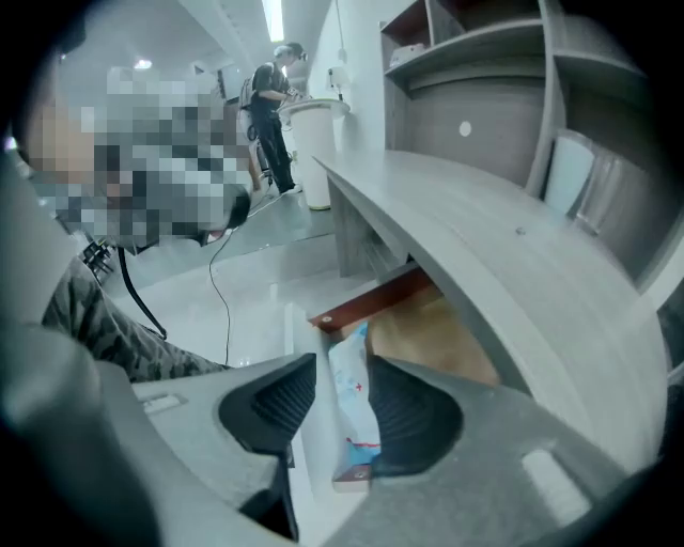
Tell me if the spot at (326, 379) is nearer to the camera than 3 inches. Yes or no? no
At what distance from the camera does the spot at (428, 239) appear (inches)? 3.2 inches from the camera.
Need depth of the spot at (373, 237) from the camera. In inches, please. I'd estimate 34.3 inches.
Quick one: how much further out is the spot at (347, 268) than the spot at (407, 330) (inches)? Close to 31.5 inches.
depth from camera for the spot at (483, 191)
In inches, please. About 6.0 inches from the camera.
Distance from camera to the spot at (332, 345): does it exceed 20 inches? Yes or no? no
